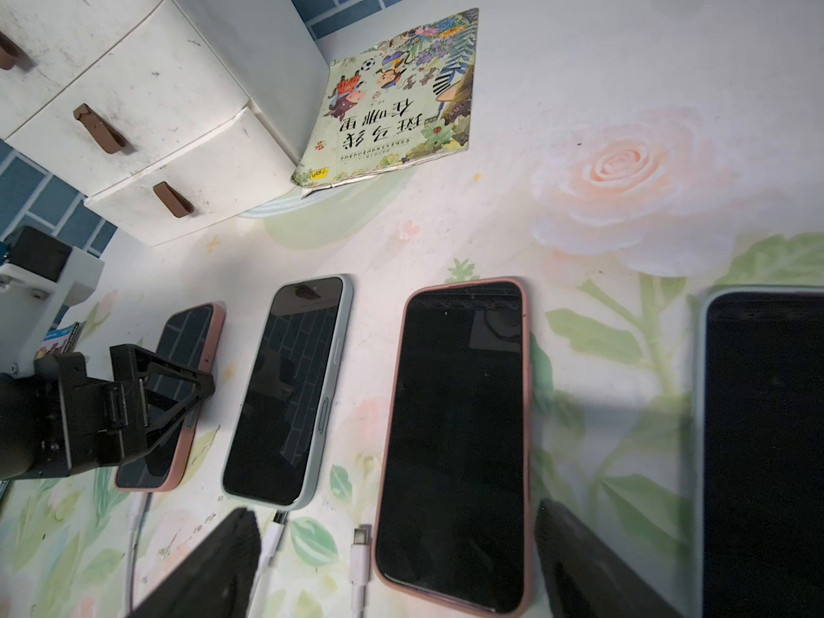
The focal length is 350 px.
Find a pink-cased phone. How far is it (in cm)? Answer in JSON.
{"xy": [459, 439], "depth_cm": 17.6}
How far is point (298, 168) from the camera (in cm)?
35.1
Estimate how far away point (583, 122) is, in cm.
23.4
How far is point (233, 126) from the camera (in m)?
0.304
